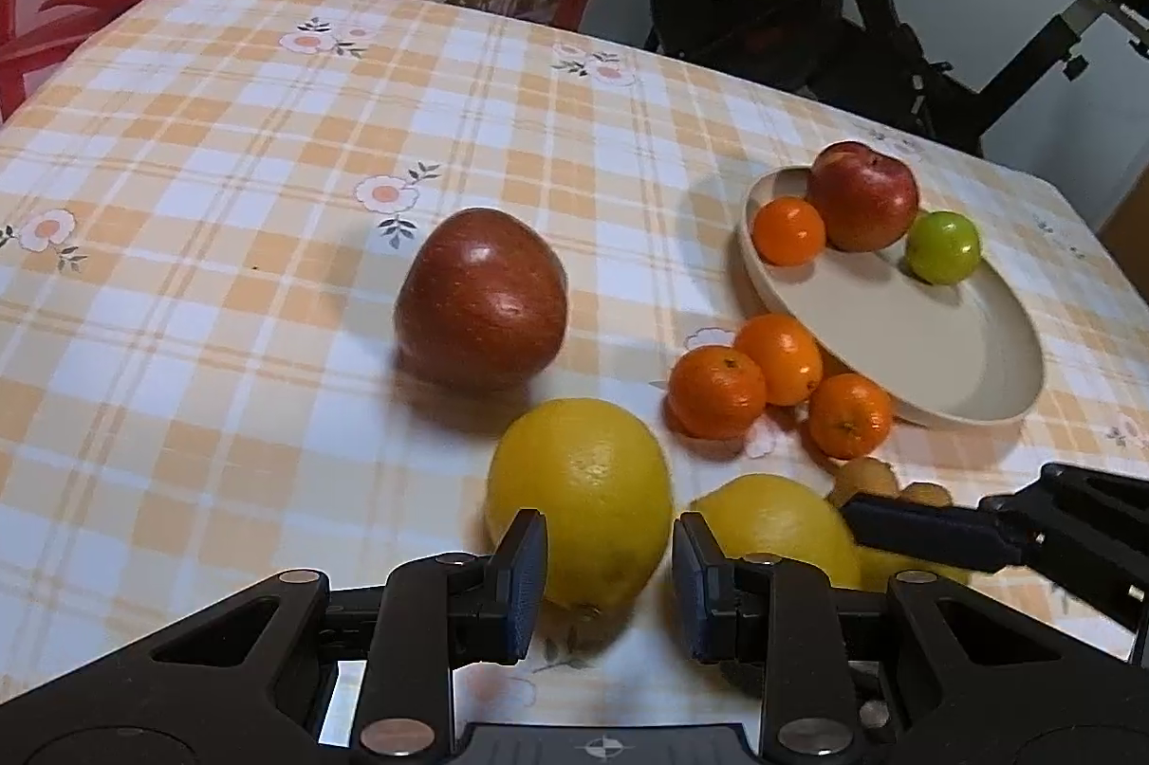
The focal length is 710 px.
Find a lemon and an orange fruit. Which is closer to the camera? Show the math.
Lemon: at (581, 461), depth ≈ 18.9 cm
Orange fruit: at (775, 340), depth ≈ 28.0 cm
Compare the depths: 18.9 < 28.0
Answer: lemon
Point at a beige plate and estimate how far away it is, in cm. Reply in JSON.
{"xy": [954, 354], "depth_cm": 35.9}
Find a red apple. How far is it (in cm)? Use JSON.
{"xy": [865, 195], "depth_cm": 35.2}
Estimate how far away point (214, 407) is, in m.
0.218
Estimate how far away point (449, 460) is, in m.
0.235
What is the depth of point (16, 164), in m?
0.256
